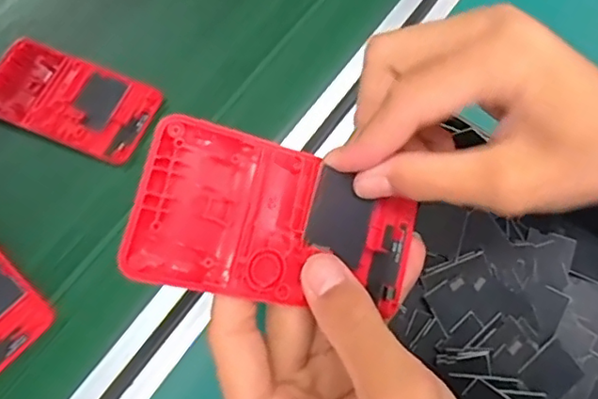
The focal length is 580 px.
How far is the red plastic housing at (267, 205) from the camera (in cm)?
23.9
